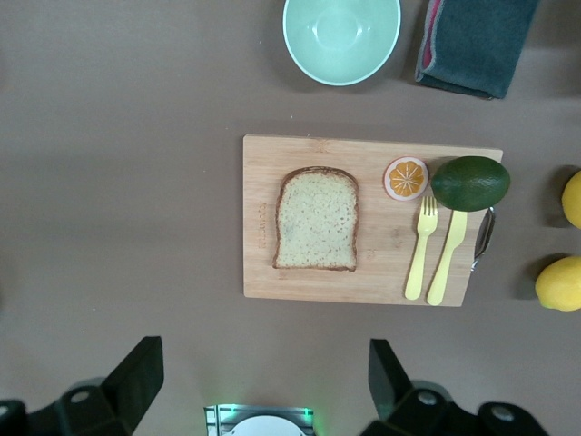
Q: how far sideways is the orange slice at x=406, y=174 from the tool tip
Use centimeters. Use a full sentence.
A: Relative to the jaws, the side-to-side position of the orange slice at x=406, y=174 is 15.8 cm right.
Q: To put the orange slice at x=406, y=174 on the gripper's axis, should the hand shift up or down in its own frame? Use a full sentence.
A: For pointing at the orange slice at x=406, y=174, the required vertical shift in the gripper's own frame is up.
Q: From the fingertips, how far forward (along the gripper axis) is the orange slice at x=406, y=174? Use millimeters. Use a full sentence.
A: Along the gripper's pointing direction, the orange slice at x=406, y=174 lies ahead of the fingertips by 293 mm.
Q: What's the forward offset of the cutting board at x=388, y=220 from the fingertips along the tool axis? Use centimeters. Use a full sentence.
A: The forward offset of the cutting board at x=388, y=220 from the gripper's fingertips along the gripper's pointing direction is 31.4 cm.
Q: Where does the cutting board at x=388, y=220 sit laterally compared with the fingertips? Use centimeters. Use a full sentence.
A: To be in line with the cutting board at x=388, y=220, the fingertips should slide 14.2 cm right.
